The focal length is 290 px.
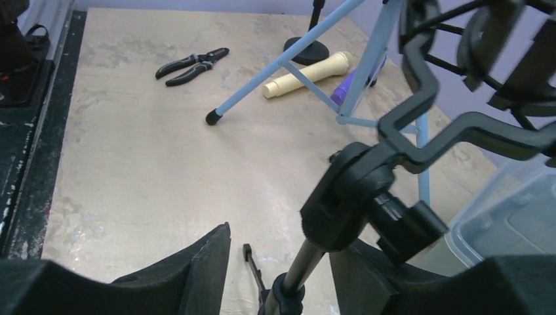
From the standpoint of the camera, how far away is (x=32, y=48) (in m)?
0.504

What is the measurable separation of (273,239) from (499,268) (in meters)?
0.336

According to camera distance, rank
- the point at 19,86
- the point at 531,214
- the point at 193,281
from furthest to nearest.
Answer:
the point at 19,86 > the point at 531,214 > the point at 193,281

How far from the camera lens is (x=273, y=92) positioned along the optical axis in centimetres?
52.7

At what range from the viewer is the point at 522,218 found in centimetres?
22.7

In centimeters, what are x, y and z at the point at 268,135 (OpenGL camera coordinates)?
(-2.4, 4.2, -47.5)

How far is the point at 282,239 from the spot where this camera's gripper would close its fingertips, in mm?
221

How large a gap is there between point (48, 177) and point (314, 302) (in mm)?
367

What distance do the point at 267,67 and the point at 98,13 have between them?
1.684 feet

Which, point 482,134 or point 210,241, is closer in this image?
point 482,134

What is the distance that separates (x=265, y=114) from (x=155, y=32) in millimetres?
345

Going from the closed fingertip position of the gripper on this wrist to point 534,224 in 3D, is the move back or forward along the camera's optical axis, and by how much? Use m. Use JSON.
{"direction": "forward", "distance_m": 0.073}

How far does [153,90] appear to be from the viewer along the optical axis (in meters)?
0.501

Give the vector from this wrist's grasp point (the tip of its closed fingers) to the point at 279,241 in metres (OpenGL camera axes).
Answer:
(-0.002, -0.065, -0.209)

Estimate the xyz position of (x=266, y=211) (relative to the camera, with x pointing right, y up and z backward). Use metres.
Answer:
(-0.022, -0.068, -0.380)

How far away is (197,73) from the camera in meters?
0.547

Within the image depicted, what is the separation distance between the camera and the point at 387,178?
0.079 m

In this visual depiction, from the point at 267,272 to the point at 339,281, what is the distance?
24.9 centimetres

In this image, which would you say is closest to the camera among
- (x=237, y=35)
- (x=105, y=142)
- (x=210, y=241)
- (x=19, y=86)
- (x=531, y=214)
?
(x=210, y=241)

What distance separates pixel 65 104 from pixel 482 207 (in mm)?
582

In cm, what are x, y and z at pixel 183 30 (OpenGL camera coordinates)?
(-23.1, 30.2, -65.5)

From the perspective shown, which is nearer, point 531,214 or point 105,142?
point 531,214

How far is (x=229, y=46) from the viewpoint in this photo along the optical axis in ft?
2.101

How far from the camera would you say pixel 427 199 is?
0.371m

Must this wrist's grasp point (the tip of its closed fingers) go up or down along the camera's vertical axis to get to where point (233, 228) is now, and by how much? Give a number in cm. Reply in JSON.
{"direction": "down", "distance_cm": 4.8}

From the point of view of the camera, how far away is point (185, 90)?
1.693 feet

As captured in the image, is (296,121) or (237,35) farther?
(237,35)
